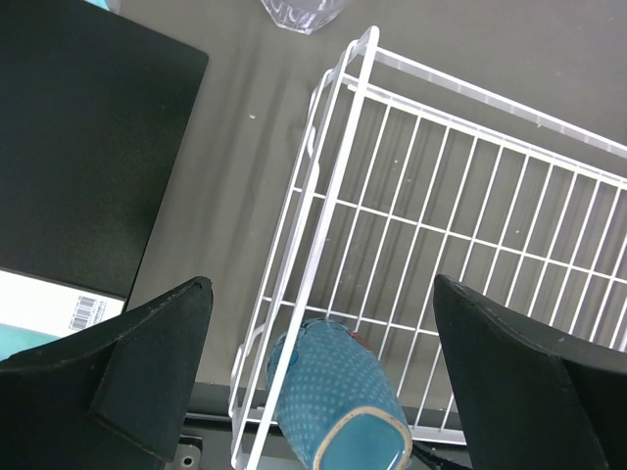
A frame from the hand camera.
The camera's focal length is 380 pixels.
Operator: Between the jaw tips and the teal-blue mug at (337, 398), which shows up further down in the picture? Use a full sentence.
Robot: The teal-blue mug at (337, 398) is further down in the picture.
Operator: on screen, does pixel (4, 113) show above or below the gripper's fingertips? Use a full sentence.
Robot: In the picture, pixel (4, 113) is above the gripper's fingertips.
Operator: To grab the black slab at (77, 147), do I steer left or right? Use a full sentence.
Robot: With the gripper as reference, the black slab at (77, 147) sits to the left.
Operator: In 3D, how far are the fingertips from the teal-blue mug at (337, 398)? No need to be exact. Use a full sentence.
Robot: The distance from the fingertips to the teal-blue mug at (337, 398) is 92 millimeters.
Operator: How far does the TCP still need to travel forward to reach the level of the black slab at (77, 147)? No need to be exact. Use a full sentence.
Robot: The forward offset of the black slab at (77, 147) from the gripper's fingertips along the gripper's axis is 143 millimeters.
